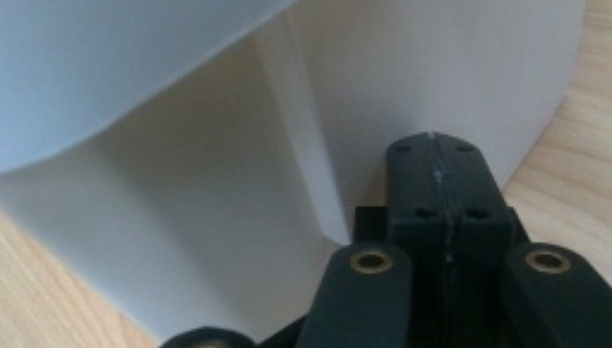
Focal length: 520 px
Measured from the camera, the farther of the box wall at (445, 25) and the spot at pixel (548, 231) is the spot at pixel (548, 231).
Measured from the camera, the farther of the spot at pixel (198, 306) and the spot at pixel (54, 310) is the spot at pixel (54, 310).
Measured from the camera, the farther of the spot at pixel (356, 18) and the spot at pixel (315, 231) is the spot at pixel (315, 231).
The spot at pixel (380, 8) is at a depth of 0.08 metres.
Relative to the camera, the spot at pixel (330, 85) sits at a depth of 0.08 metres.
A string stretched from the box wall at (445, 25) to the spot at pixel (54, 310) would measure 0.16 metres.
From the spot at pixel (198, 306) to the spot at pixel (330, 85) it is 0.04 metres.
